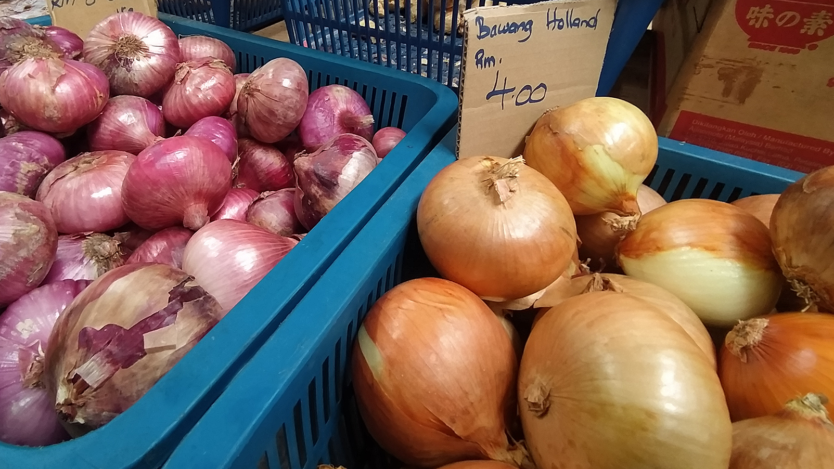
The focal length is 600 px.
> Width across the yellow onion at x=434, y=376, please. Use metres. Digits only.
0.082
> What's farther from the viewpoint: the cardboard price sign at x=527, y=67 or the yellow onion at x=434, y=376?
cardboard price sign
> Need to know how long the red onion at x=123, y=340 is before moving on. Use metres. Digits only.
0.075
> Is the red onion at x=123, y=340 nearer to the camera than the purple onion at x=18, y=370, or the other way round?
red onion
